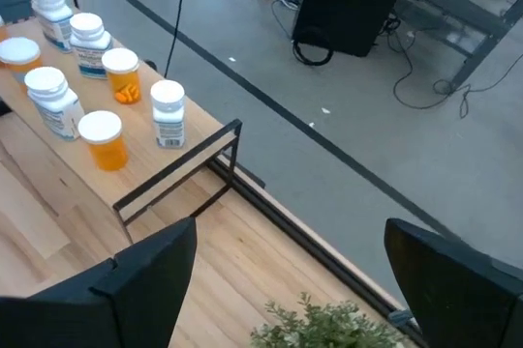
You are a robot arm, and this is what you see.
Query: Suppose the white bottle at 52,97 gets bumped rightward in the photo. Does that move it toward the centre?
Result: yes
Query: Which way should the gripper drift, left or right, to bump into the white bottle at 52,97?
Result: left
